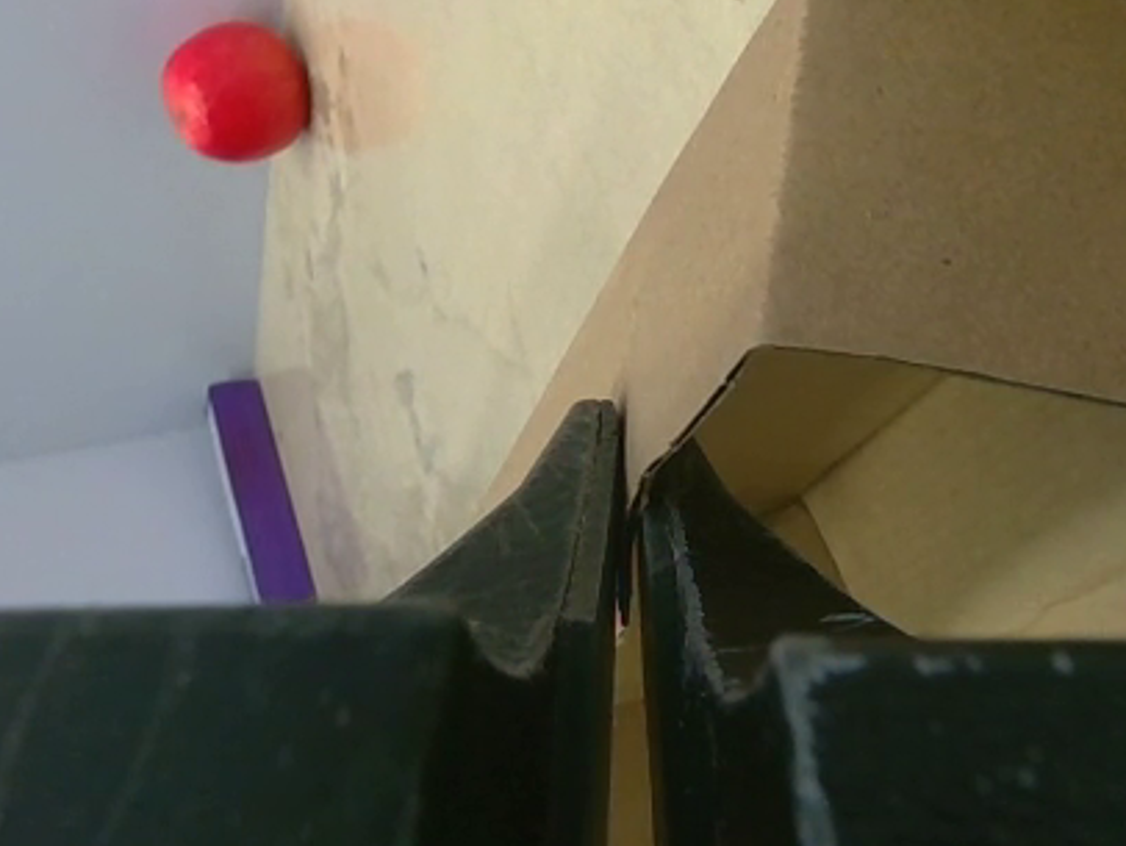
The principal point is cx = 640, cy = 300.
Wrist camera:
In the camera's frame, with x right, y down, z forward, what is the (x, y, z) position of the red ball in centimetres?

(-21.7, -11.7, 58.3)

